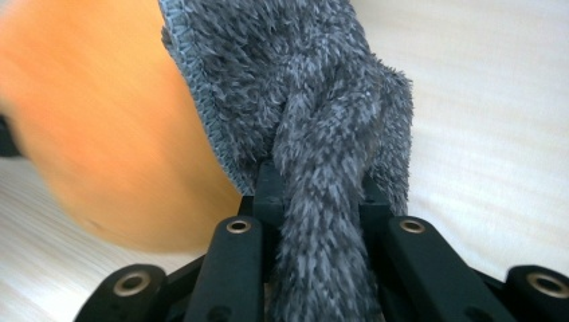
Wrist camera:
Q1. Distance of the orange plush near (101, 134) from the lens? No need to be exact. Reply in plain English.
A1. Along the camera's viewing axis, the orange plush near (101, 134) is 13 cm out.

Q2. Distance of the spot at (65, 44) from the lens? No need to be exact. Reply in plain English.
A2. Along the camera's viewing axis, the spot at (65, 44) is 13 cm out.

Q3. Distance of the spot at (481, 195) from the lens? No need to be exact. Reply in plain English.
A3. Along the camera's viewing axis, the spot at (481, 195) is 18 cm out.

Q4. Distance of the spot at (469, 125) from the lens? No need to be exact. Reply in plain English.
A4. Along the camera's viewing axis, the spot at (469, 125) is 21 cm out.

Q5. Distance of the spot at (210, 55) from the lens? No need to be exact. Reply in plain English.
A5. Along the camera's viewing axis, the spot at (210, 55) is 9 cm out.

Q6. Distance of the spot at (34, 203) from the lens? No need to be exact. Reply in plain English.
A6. Along the camera's viewing axis, the spot at (34, 203) is 20 cm out.

